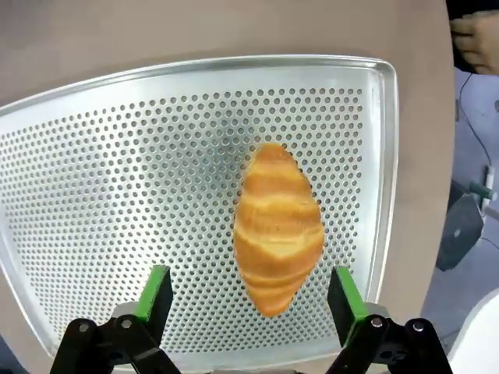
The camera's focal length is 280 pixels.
### Does the bread at <277, 226> fit in 9 cm of space side to side?
yes

### What's the as-the-crow-flies distance from the bread at <277, 226> to the perforated metal tray at <123, 165>?
12.9 cm

